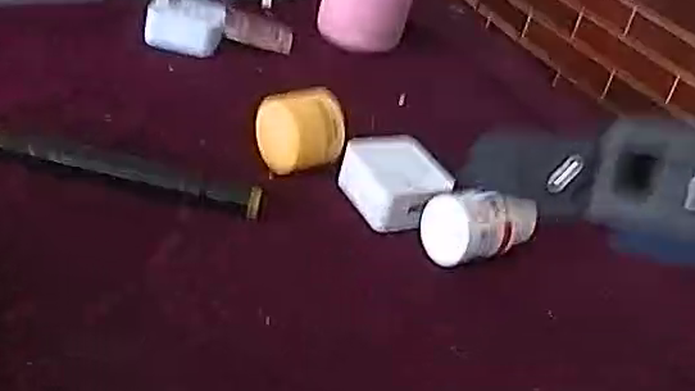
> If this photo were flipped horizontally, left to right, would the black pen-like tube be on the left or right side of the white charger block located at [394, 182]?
Right
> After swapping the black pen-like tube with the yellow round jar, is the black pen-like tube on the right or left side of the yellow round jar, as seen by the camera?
Right
